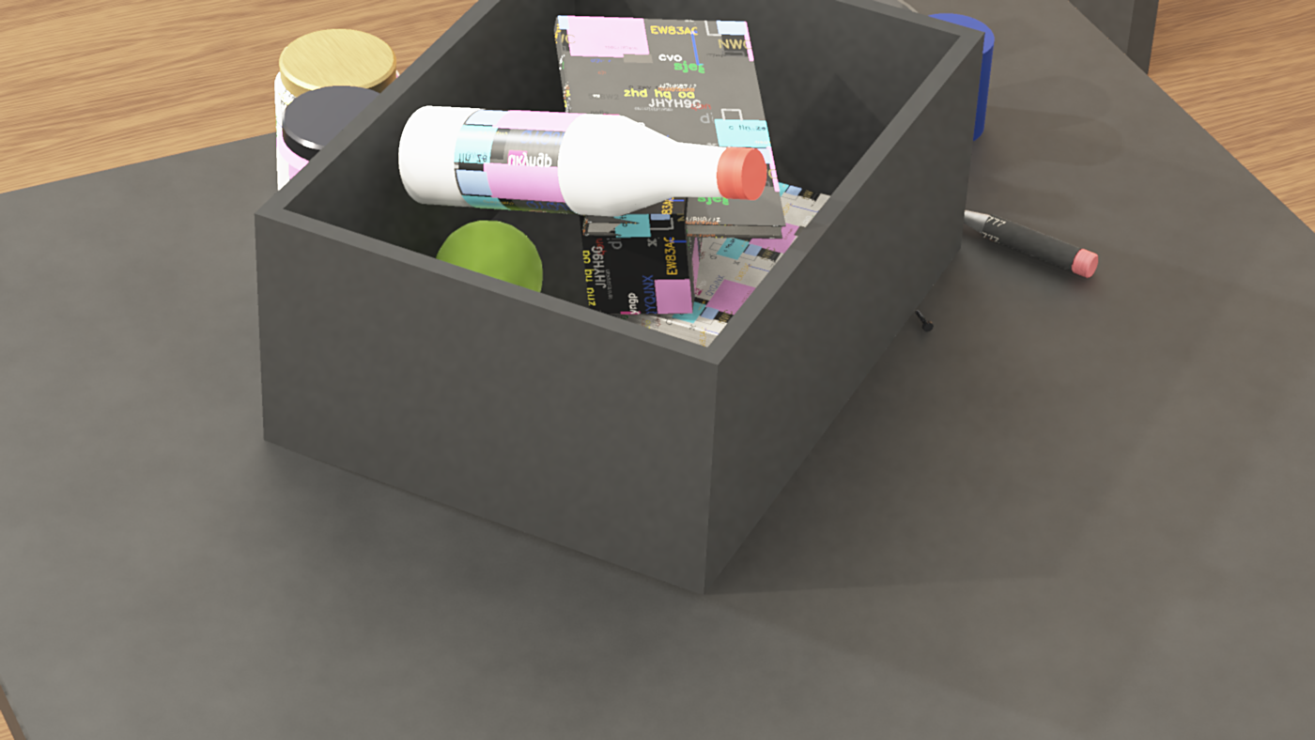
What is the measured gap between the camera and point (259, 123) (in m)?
3.685

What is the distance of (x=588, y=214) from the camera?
2030 mm

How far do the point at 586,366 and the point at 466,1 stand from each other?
202.1cm

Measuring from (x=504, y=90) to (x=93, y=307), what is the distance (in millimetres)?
303

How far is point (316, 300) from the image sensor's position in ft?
6.565

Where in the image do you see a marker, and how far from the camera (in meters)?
(1033, 243), 2.263 meters

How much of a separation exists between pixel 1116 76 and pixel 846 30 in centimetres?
32.4

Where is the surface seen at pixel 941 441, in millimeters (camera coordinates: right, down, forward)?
(177, 45, 2112)

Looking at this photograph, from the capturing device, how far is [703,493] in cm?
194.5

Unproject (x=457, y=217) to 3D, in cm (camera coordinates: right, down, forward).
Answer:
(-13.1, -10.0, 222.6)

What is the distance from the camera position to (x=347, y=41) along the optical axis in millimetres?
2278

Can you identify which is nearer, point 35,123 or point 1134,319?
point 1134,319

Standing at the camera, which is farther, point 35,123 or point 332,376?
point 35,123

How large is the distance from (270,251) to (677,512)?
285 millimetres

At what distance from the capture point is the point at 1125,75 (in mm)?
2457

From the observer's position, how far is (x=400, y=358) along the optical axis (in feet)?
6.547

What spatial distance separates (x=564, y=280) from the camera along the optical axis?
2227 millimetres

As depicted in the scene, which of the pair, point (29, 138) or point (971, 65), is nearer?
point (971, 65)
